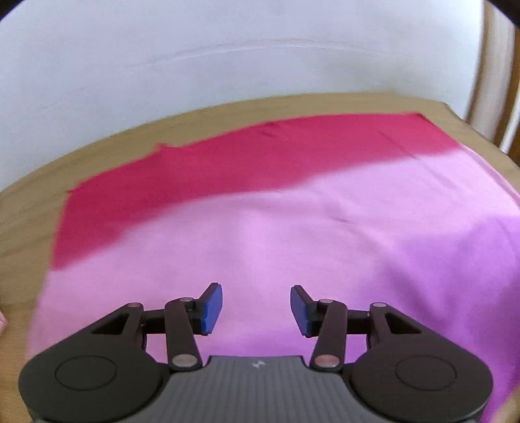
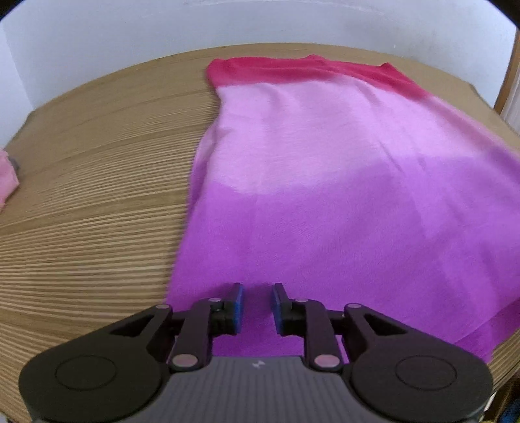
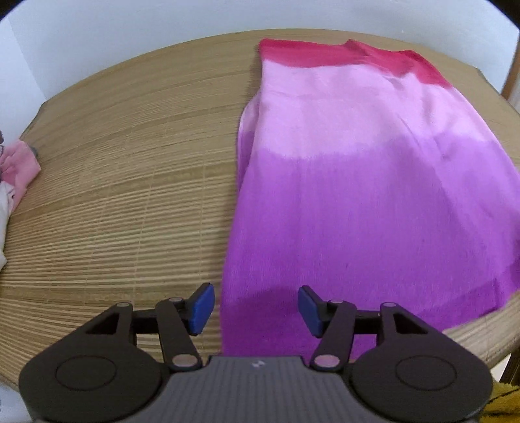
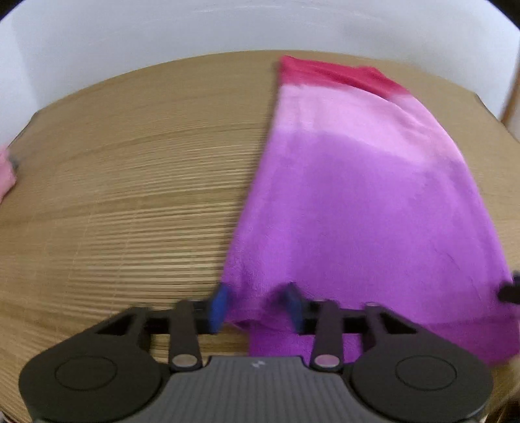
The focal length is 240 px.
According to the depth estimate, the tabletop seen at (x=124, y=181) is 242mm from the camera.
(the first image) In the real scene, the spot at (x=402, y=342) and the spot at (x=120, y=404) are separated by 80mm, point to point.
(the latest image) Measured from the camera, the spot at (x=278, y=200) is 187mm away.
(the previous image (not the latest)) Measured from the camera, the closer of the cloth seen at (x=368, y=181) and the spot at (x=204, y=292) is the spot at (x=204, y=292).
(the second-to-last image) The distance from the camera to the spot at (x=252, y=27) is 496mm.
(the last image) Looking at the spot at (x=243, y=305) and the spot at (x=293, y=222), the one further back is the spot at (x=293, y=222).
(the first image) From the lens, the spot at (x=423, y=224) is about 288mm away.
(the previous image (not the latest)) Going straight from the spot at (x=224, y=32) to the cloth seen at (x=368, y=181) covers 612mm.
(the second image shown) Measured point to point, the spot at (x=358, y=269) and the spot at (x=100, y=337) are 155mm apart.
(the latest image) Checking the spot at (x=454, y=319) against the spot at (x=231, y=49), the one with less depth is the spot at (x=454, y=319).
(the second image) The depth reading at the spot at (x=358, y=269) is 157mm.
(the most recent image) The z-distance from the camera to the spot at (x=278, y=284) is 148mm.
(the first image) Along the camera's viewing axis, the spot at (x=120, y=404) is 37mm out.
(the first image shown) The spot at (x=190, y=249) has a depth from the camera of 283mm.
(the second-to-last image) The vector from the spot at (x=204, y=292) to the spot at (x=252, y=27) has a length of 696mm.
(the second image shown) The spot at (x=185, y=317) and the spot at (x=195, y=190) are 146mm apart.
